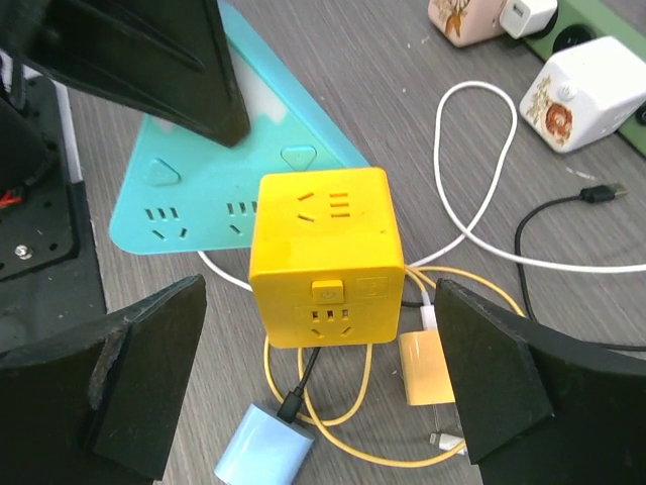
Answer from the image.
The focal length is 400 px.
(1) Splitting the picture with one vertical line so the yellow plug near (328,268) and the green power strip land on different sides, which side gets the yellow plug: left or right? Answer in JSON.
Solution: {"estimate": "left"}
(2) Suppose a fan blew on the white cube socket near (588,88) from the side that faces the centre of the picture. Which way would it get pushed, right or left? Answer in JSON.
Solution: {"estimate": "right"}
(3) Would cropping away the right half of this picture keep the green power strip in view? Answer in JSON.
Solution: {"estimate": "no"}
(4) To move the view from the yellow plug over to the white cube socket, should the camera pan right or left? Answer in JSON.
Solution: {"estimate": "right"}
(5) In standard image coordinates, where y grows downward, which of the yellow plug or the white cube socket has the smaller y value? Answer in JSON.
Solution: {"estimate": "the white cube socket"}
